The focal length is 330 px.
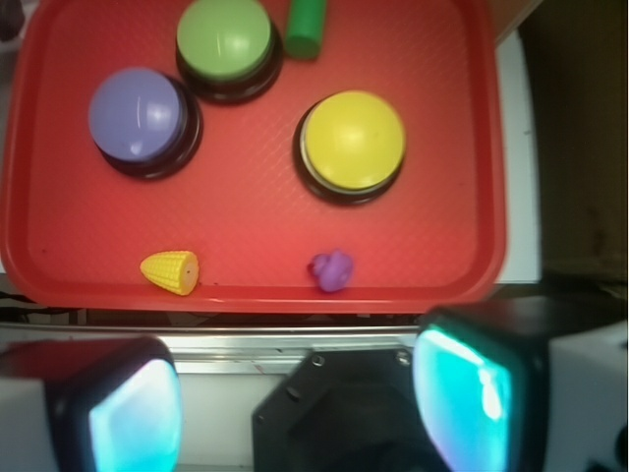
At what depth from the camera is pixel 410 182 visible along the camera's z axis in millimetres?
260

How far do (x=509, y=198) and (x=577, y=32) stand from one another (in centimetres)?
16.6

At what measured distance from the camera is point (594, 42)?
0.244 metres

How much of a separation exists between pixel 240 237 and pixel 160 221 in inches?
2.56

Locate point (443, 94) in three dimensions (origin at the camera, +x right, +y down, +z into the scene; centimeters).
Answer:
(12.2, -12.3, 26.6)

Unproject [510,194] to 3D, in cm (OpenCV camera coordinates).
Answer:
(18.2, -4.0, 26.9)

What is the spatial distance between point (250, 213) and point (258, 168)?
3.7cm

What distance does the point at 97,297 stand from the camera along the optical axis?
23.9 centimetres

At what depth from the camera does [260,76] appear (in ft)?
0.816

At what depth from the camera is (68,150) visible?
0.258 metres

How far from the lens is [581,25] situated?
0.817ft

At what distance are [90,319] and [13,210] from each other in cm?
10.7

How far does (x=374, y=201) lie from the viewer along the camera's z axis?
0.848ft

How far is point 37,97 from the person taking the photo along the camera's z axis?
25.9 centimetres

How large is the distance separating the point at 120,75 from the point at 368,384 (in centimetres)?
28.8

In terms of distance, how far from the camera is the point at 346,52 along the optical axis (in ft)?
0.874

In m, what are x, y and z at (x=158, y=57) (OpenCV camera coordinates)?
(-0.118, -0.155, 0.264)

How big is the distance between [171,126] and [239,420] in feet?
0.743
